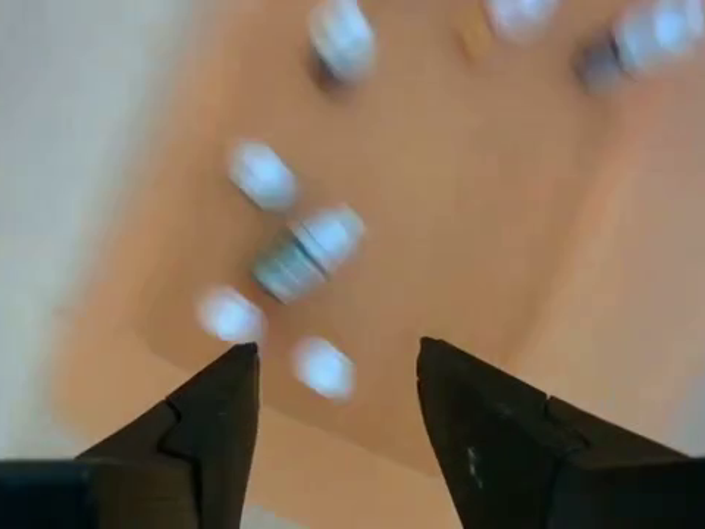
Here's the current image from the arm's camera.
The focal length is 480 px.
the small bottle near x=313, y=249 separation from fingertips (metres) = 0.087
